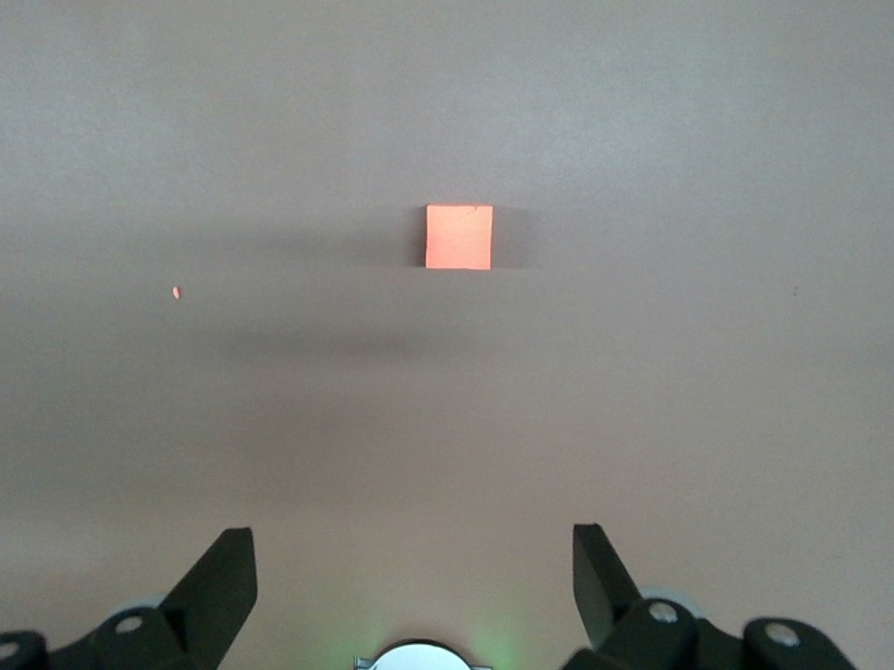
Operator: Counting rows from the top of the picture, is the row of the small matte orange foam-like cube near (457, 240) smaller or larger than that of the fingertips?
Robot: Smaller
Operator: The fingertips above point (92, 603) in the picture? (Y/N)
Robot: Y
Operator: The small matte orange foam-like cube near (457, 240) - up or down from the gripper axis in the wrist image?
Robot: Up
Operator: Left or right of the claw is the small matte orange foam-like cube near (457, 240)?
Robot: Right
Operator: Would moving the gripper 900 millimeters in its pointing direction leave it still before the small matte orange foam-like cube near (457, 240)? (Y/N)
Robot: N
